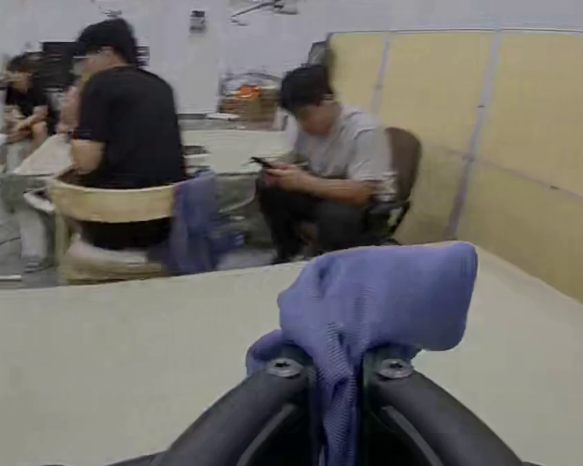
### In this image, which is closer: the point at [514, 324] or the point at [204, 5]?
The point at [514, 324].

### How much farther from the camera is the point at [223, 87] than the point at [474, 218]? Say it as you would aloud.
Four hundred seventy-eight centimetres.

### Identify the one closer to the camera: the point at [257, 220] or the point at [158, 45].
The point at [257, 220].

